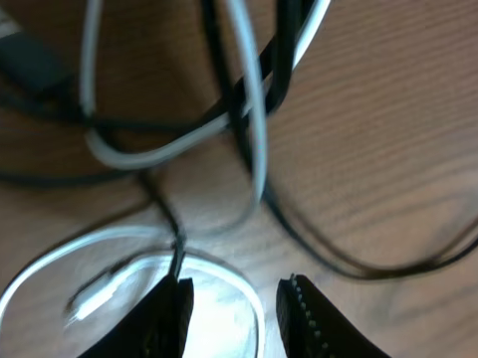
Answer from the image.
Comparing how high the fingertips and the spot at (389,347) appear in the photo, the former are higher.
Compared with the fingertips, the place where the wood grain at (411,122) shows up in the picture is higher.
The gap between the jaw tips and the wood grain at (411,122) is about 0.15 m.
